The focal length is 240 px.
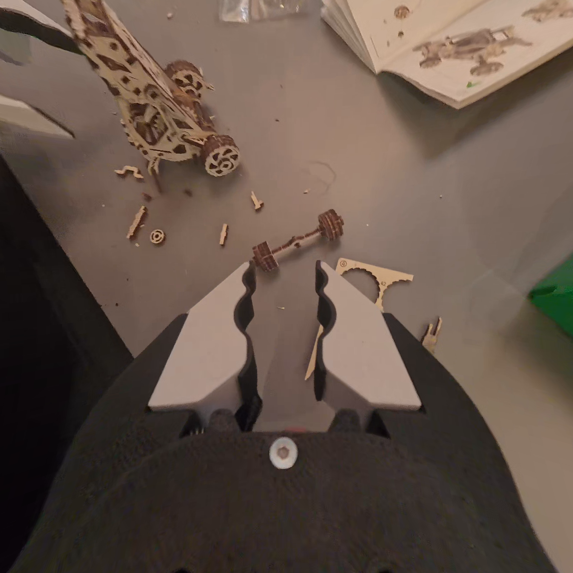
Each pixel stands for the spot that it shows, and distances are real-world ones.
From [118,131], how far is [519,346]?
15.33 inches

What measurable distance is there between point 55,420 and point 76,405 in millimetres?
19

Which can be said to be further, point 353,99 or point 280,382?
point 353,99

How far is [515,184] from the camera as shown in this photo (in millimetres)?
177

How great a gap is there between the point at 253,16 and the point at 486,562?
1.223 ft

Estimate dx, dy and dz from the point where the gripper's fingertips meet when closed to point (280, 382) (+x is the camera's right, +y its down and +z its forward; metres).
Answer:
(-0.005, 0.087, 0.029)

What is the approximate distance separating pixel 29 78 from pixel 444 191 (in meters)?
0.453

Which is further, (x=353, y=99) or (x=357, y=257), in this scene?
(x=353, y=99)

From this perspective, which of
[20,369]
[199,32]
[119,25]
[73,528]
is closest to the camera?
[73,528]

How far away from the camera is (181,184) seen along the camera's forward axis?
0.727ft

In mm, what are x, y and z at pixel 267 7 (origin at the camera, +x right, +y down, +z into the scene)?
(-18, -270, 232)

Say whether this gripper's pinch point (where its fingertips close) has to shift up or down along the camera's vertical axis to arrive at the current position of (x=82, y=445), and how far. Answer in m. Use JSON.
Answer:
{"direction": "down", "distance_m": 0.050}

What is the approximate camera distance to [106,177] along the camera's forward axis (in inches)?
9.28

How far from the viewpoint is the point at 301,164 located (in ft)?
0.678

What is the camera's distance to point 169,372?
0.070m

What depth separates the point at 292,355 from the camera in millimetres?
183

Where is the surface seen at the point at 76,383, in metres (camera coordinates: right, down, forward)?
(-0.182, 0.084, 0.208)

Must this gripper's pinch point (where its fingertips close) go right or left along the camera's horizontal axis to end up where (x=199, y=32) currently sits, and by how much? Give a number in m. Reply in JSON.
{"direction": "left", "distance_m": 0.090}

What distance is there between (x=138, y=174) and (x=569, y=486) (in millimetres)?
392

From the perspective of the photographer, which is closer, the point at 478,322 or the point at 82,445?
the point at 82,445

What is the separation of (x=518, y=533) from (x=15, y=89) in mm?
497

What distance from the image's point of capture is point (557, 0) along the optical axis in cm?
17.4

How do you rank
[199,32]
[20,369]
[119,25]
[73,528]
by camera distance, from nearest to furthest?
[73,528], [119,25], [20,369], [199,32]

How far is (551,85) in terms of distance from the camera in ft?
0.602

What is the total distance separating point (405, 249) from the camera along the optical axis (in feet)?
0.598

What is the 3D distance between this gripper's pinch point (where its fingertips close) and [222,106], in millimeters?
184

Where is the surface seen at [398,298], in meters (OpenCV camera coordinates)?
(0.083, 0.009, 0.178)
